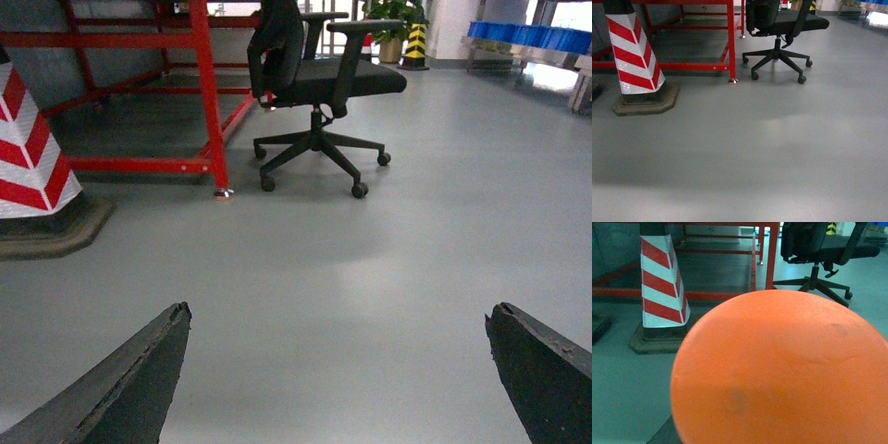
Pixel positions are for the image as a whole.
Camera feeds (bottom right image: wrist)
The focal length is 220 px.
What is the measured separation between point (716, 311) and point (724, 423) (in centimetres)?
4.0

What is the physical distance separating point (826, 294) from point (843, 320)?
160.6 cm

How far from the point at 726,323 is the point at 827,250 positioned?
4.619 feet

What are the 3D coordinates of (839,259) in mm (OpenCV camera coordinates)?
(593, -439, 1328)

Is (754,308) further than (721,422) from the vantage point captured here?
Yes

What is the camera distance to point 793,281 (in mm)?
1712

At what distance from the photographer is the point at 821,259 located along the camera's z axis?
52.70 inches

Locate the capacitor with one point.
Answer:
(793,379)

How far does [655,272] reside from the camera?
39.28 inches

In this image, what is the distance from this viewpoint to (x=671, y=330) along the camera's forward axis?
43.61 inches

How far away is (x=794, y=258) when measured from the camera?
1.50m

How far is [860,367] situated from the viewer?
0.07 metres

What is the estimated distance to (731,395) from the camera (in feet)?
0.21

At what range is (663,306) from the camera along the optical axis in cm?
105.8

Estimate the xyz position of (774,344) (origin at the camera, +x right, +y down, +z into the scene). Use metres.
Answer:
(0.011, 0.004, 0.071)

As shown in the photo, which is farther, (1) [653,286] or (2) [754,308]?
(1) [653,286]
